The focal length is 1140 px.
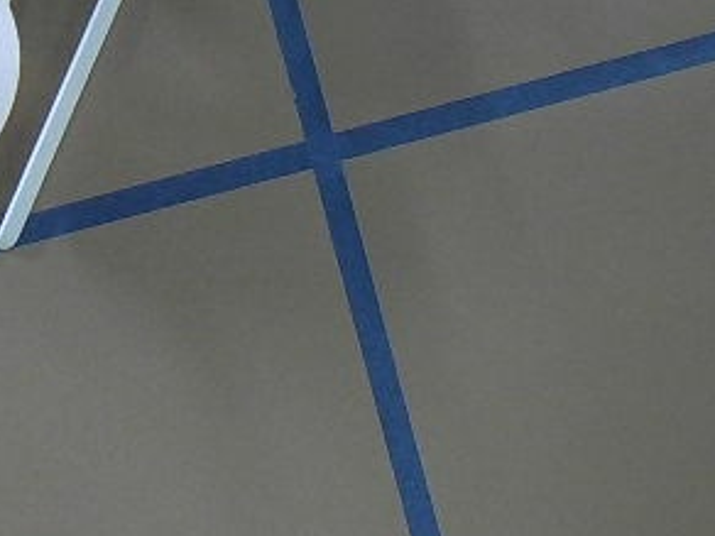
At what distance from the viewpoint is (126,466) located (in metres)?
0.39

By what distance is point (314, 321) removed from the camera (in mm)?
390

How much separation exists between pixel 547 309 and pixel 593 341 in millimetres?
19

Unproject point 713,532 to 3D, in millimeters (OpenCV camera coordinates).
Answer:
(120, 89, 371)

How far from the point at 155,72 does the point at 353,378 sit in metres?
0.12

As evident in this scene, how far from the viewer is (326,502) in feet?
1.26

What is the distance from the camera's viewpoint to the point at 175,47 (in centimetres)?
40.1

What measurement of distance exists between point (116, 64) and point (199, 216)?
0.194 feet

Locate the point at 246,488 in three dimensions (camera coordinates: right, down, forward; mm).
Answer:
(-37, 74, 387)

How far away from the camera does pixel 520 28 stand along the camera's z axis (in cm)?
39.1

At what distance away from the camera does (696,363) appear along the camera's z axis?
0.38m

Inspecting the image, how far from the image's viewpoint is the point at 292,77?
1.301 ft

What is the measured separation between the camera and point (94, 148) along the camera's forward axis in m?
0.40

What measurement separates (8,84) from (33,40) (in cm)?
9.7

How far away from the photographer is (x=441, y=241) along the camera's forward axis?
38.8 centimetres

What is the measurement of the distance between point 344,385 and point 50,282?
0.10 meters

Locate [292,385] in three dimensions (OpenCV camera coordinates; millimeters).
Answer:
(-22, 40, 389)

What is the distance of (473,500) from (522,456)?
22mm
